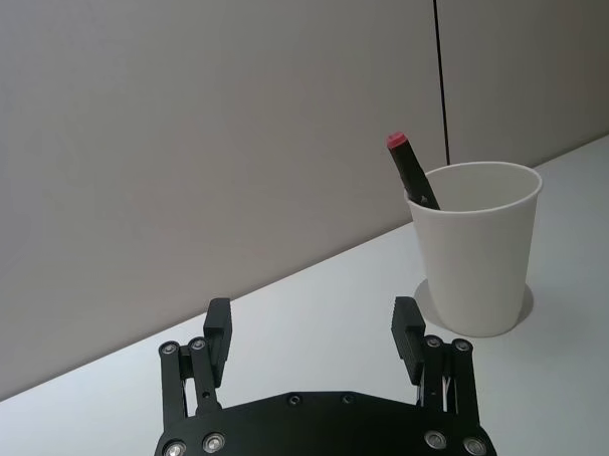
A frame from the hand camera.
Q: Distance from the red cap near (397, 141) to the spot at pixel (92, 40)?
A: about 24.5cm
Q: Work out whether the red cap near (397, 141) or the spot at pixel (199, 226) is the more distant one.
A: the spot at pixel (199, 226)
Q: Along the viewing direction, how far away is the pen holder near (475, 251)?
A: about 25.4cm
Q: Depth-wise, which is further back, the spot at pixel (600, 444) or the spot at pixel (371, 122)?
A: the spot at pixel (371, 122)
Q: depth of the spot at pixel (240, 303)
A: about 41.4cm
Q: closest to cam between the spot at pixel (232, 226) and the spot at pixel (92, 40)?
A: the spot at pixel (92, 40)
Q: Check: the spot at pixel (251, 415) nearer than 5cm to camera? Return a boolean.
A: false
